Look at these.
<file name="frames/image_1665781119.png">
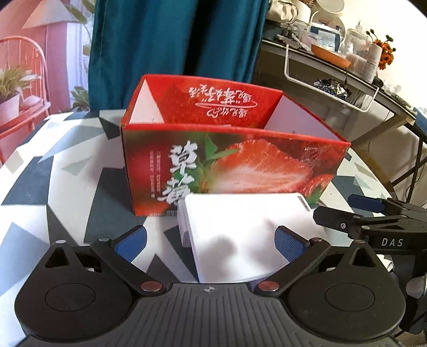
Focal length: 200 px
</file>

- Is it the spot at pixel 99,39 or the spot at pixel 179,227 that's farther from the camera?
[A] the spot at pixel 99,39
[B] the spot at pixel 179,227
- A
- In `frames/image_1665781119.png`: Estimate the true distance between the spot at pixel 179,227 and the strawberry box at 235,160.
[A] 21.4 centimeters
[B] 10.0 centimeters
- B
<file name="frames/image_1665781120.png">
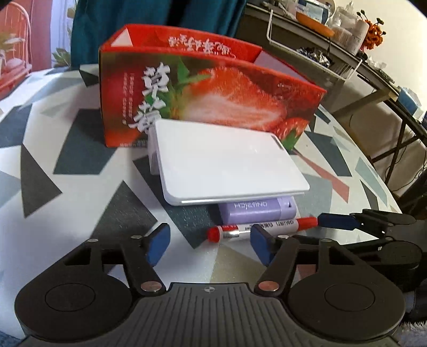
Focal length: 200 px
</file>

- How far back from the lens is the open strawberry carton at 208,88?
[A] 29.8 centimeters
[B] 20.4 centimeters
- B
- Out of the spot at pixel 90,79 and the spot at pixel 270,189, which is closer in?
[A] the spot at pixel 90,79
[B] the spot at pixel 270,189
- B
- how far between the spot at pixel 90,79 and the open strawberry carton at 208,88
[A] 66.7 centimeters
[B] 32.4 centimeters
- B
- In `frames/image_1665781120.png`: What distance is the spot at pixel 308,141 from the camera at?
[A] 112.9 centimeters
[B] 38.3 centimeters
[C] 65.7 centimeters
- B
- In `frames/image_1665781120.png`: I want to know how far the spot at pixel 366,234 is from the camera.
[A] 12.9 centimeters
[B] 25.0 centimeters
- B
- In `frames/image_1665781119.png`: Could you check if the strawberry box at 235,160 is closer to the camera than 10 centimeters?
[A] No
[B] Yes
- A
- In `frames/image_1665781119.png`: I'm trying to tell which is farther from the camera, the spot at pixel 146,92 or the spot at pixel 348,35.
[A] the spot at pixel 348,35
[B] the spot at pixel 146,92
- A
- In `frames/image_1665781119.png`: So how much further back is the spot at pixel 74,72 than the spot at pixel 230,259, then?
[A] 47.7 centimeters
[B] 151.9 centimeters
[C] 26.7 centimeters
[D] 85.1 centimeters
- A
